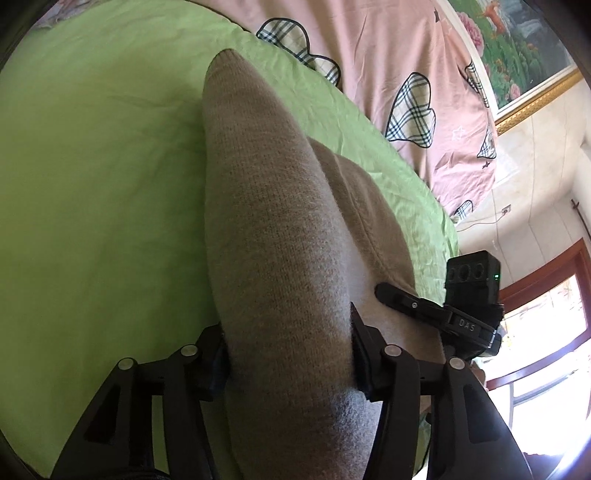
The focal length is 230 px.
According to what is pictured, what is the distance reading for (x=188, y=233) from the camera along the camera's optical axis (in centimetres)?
12.2

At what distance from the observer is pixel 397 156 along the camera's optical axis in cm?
50.8

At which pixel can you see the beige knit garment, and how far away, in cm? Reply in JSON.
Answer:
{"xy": [266, 229], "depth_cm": 9.1}

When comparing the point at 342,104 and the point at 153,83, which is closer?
the point at 153,83

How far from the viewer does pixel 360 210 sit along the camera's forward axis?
204 millimetres

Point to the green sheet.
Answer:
(92, 184)

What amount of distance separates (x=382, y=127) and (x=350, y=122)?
13.7 centimetres

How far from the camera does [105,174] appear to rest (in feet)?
0.308

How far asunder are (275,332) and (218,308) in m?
0.031

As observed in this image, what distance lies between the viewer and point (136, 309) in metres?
0.086

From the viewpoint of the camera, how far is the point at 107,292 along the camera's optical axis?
7.8cm

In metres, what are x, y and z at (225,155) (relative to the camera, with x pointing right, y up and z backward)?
(-0.033, 0.047, -0.105)

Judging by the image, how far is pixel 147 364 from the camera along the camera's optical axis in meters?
0.069

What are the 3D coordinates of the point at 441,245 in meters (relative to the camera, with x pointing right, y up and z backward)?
(0.500, 0.006, -0.635)

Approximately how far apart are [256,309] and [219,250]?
32 millimetres

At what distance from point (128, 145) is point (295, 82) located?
11.69 inches

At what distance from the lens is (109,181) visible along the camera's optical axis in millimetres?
95

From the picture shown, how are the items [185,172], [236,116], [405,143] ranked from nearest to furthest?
[236,116] → [185,172] → [405,143]

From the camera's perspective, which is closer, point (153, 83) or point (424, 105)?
point (153, 83)
